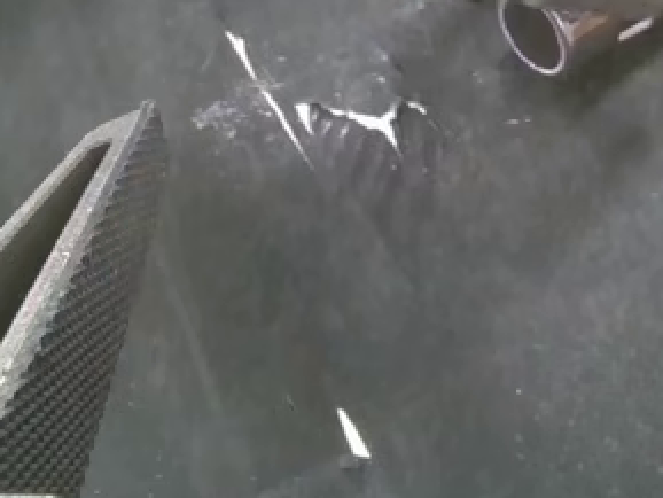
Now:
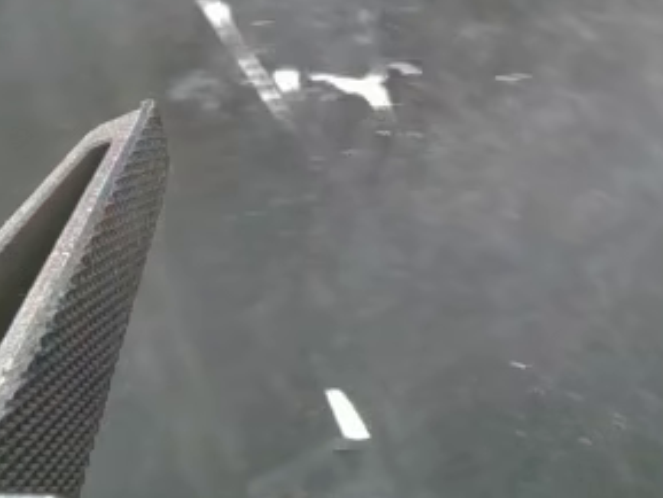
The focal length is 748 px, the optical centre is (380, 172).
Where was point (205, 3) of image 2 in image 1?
[230, 37]
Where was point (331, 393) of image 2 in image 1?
[341, 413]
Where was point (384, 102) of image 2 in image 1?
[394, 138]
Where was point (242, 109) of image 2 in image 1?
[260, 139]
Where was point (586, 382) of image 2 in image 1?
[582, 409]
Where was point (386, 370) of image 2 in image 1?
[392, 392]
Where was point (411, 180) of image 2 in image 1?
[421, 213]
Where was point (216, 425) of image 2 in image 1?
[226, 441]
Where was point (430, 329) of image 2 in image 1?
[435, 354]
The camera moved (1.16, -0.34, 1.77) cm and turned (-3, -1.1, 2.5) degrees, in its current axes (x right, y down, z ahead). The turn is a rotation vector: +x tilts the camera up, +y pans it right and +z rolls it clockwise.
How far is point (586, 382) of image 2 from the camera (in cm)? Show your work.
Match in image 1: (582, 409)
Lens distortion: small
With the camera's turn undone = (582, 409) rotated by (3, 1.1, -2.5) degrees = (604, 359)
Shift in y = 359 − 382 = -23 px
Pixels from centre = 359 − 172 = 187 px
Depth = (focal length × move down − pixels from centre × move ahead) / shift = (748 × (-0.34) − 187 × 1.77) / (-23) = (-254.32 − 330.99) / (-23) = -585.31 / (-23) = 25.4 cm
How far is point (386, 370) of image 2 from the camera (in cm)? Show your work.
Match in image 1: (392, 392)
Lens distortion: small
With the camera's turn undone = (392, 392) rotated by (3, 1.1, -2.5) degrees = (415, 349)
Shift in x = 415 − 386 = 29 px
Pixels from centre = 415 − 380 = 35 px
Depth = (focal length × move right − pixels from centre × move ahead) / shift = (748 × 1.16 − 35 × 1.77) / 29 = (867.68 − 61.95) / 29 = 805.73 / 29 = 27.8 cm
